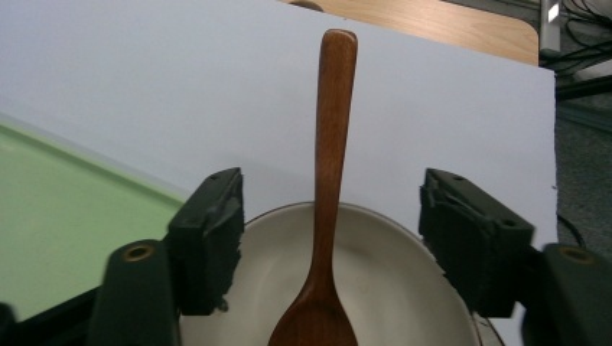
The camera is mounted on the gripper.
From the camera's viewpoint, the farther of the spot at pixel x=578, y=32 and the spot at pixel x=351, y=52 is the spot at pixel x=578, y=32.
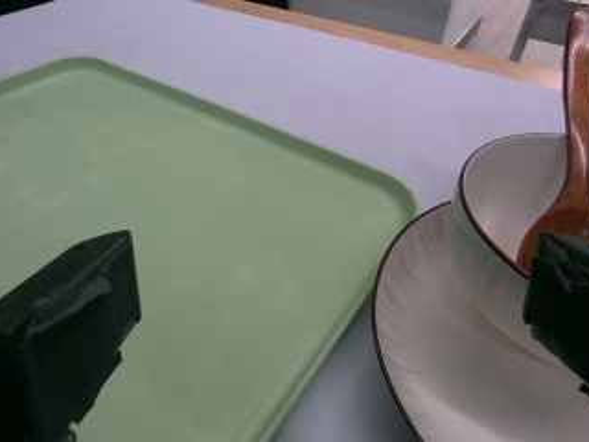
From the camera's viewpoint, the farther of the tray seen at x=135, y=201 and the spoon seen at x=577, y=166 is the tray.
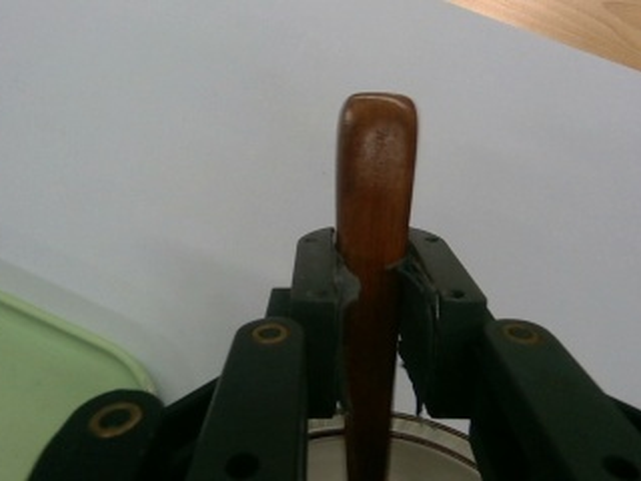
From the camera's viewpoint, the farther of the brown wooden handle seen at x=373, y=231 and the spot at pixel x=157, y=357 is the spot at pixel x=157, y=357.
